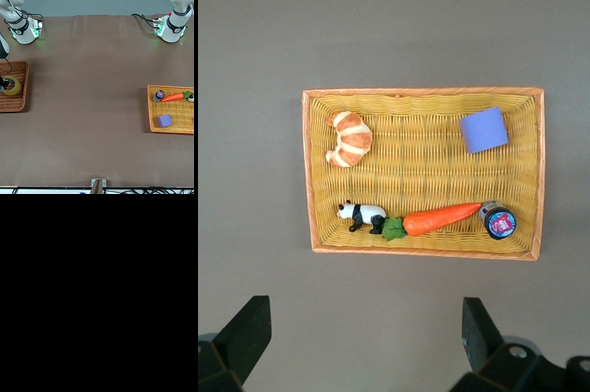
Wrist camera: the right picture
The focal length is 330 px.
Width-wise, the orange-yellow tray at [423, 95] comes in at 28 centimeters.
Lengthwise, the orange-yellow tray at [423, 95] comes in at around 40 centimeters.
